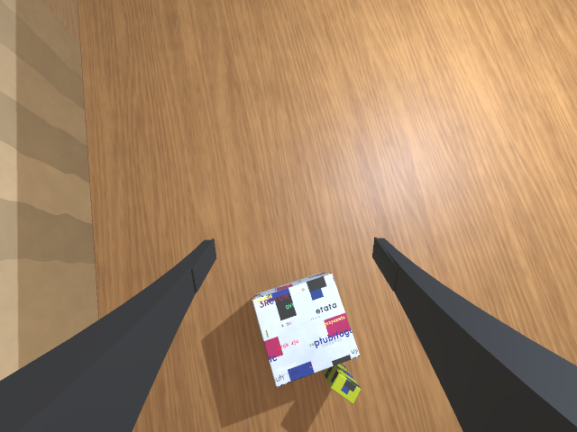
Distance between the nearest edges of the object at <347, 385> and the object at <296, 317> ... 1.0 cm
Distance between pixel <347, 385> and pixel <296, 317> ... 8.3 cm
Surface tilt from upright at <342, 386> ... 90 deg
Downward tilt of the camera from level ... 78 deg
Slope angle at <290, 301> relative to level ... 0 deg
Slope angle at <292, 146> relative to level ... 0 deg
